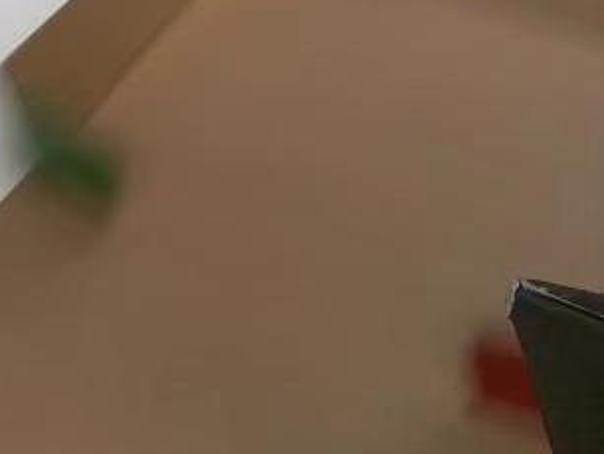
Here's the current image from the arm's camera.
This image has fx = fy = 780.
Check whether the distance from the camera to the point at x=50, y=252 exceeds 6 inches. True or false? true
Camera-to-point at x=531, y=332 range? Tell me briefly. 4.0 inches.
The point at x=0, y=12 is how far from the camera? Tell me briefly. 13.5 inches.
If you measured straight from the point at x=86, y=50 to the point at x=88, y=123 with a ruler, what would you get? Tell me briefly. Roughly 1.1 inches.
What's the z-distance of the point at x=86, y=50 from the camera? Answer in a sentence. It's 11.1 inches away.
